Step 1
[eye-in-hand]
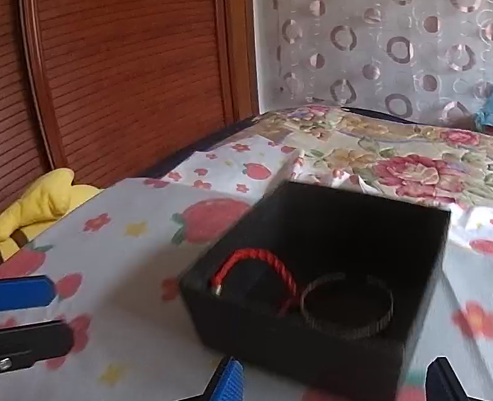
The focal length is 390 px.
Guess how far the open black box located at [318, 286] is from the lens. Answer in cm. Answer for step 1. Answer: ~24.9cm
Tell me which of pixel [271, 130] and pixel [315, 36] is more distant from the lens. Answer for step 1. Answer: pixel [315, 36]
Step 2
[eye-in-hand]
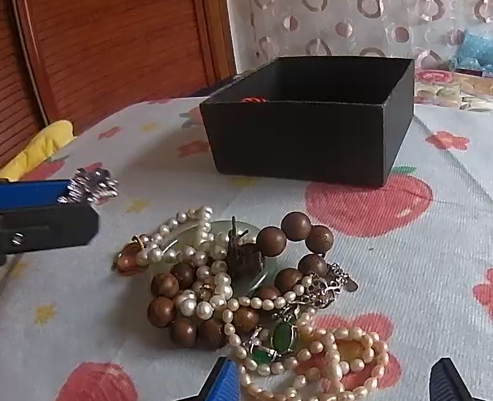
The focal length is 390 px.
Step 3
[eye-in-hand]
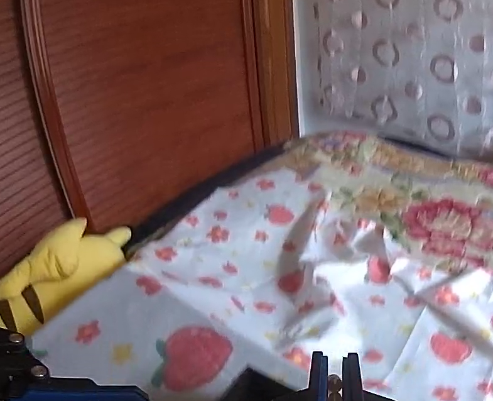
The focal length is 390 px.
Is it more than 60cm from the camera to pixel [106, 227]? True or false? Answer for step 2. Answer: false
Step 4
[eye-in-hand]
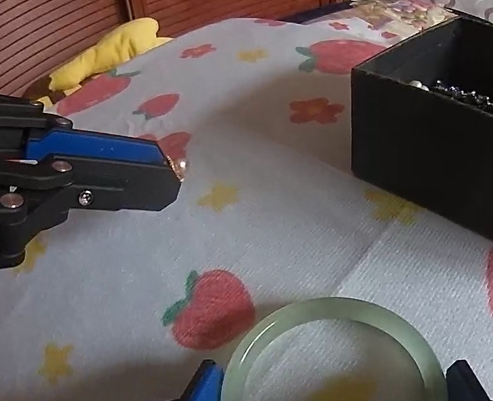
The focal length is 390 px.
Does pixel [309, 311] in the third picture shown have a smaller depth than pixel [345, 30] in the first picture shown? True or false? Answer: true
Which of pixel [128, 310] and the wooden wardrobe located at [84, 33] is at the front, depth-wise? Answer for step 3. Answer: pixel [128, 310]
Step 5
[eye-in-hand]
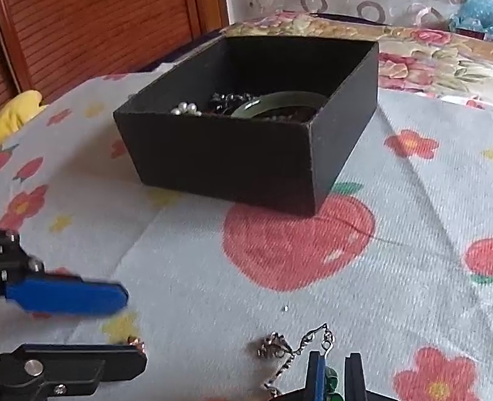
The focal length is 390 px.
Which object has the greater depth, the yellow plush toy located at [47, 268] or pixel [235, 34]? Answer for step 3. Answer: pixel [235, 34]
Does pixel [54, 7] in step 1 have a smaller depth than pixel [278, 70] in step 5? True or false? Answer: false
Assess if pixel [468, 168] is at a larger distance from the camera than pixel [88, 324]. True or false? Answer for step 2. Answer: true
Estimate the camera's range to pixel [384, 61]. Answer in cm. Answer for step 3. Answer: ~185.2cm
